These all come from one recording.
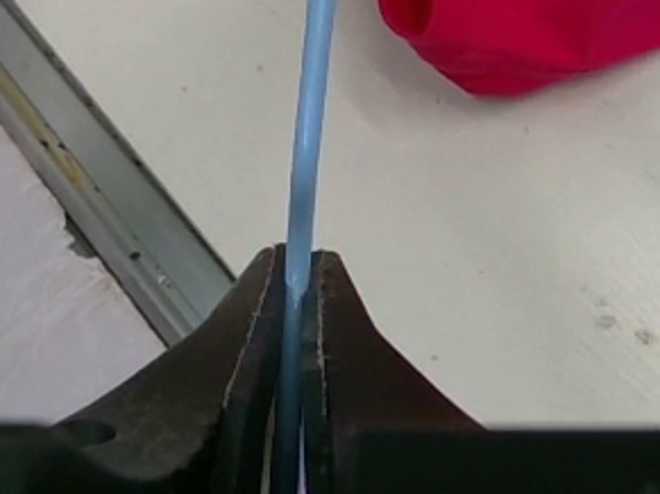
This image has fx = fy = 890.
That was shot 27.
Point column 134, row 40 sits 42.9 centimetres from the camera.
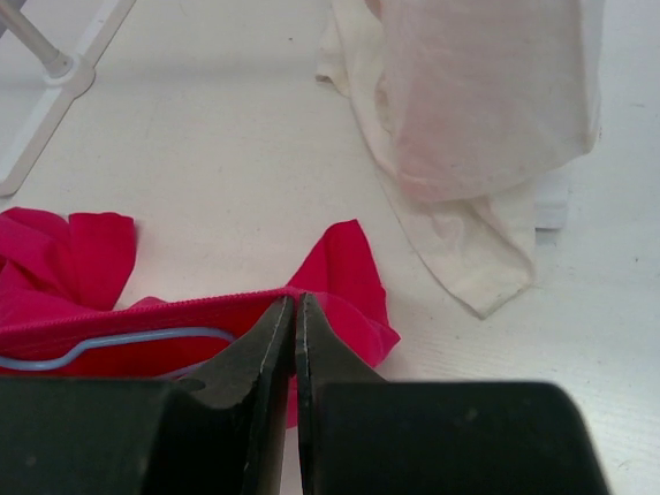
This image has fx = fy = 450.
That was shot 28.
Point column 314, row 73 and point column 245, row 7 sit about 16.5 centimetres from each other.
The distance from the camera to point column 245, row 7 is 56.4 centimetres.
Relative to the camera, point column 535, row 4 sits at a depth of 17.1 centimetres.
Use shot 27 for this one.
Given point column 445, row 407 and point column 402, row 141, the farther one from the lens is point column 402, row 141.
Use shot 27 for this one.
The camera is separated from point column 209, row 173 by 40.3 centimetres.
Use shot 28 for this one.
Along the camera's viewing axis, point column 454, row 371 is 32.9 centimetres out.
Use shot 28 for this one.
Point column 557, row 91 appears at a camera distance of 20.9 centimetres.
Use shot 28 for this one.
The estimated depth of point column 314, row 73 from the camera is 48.6 centimetres.
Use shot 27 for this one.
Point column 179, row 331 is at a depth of 39.6 centimetres.
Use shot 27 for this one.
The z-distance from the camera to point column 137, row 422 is 7.7 centimetres.
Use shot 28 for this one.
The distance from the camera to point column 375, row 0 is 26.3 centimetres.
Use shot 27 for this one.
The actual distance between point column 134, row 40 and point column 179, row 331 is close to 14.6 centimetres.
